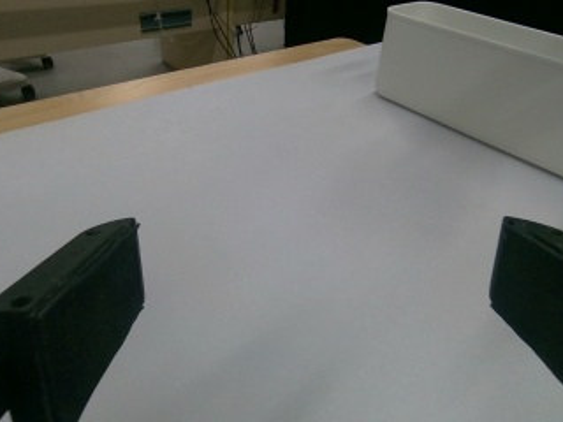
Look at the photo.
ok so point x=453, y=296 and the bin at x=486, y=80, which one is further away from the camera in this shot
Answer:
bin at x=486, y=80
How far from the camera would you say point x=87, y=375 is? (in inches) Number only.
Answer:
2.7
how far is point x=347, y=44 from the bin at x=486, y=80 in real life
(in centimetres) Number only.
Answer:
34.7
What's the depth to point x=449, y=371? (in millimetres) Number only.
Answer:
198
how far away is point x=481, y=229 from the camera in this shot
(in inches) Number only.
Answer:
11.4
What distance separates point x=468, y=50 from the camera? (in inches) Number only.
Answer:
14.2
